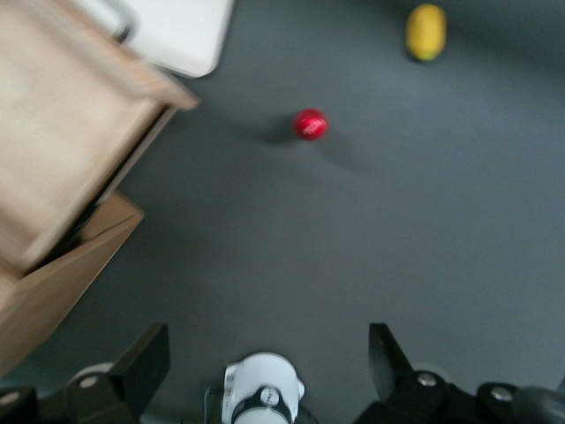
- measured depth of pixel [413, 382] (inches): 3.8
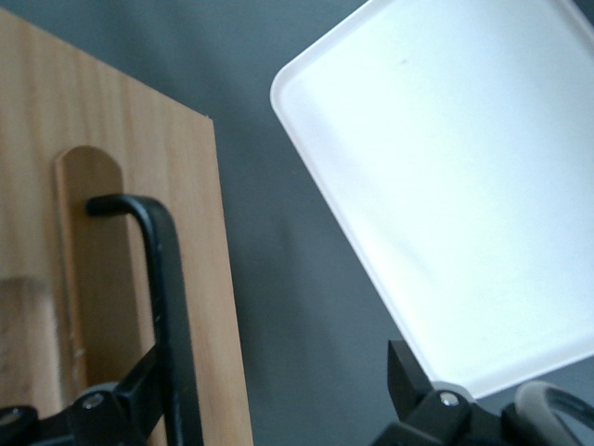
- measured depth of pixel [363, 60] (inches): 14.2
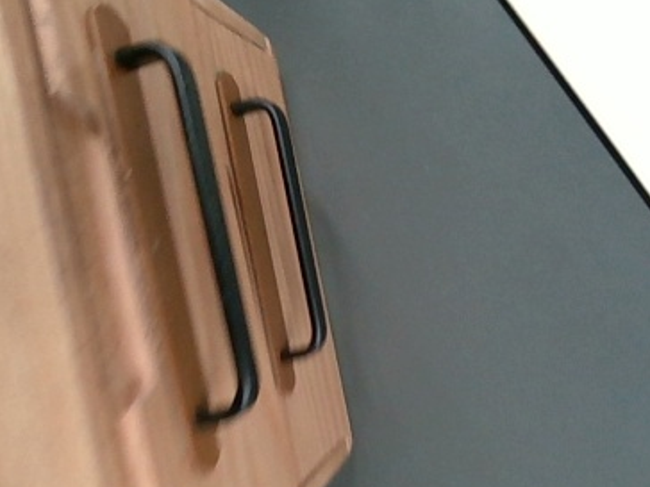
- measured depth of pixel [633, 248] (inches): 19.4
